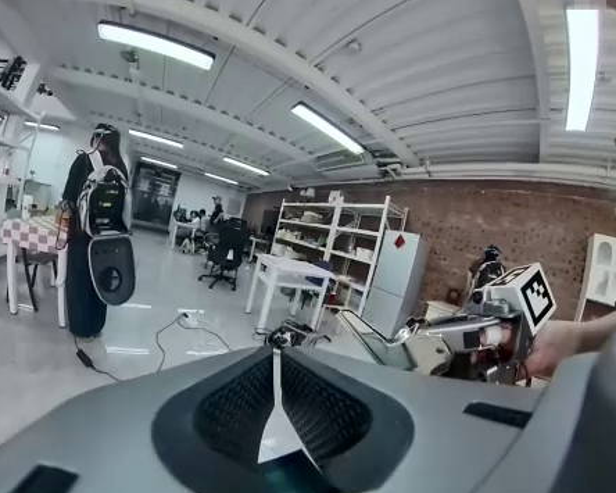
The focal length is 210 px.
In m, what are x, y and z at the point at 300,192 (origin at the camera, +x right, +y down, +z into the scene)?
(-0.167, -1.286, 4.883)

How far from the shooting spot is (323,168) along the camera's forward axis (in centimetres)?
423.6

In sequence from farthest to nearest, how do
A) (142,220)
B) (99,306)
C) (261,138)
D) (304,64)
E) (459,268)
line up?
(142,220), (261,138), (459,268), (304,64), (99,306)

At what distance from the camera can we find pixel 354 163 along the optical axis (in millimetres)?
3612

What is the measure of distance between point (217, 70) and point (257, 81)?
0.52 meters

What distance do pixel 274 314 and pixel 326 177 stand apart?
3.46 meters

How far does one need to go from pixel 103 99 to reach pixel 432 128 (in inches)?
213.21

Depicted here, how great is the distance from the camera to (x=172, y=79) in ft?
6.85

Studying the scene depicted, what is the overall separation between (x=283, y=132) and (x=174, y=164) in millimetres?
2819

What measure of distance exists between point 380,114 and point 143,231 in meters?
5.39

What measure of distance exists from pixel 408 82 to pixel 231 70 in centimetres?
200.1

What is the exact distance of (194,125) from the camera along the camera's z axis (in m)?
3.52

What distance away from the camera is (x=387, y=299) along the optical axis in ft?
9.06

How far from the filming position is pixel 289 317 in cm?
277.9

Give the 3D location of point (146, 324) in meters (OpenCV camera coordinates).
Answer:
(-1.455, 0.729, 1.518)

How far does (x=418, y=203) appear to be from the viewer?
10.794 ft

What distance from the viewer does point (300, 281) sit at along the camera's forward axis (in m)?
2.63

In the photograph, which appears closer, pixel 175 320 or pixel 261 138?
pixel 175 320

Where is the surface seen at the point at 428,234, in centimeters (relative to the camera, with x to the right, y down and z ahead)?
(187.2, -18.9, 310.3)

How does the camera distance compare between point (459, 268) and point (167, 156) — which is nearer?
point (459, 268)

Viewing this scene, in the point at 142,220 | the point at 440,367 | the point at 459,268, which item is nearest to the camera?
the point at 440,367

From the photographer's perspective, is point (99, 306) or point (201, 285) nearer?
point (99, 306)

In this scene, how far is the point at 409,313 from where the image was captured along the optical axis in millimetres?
2935
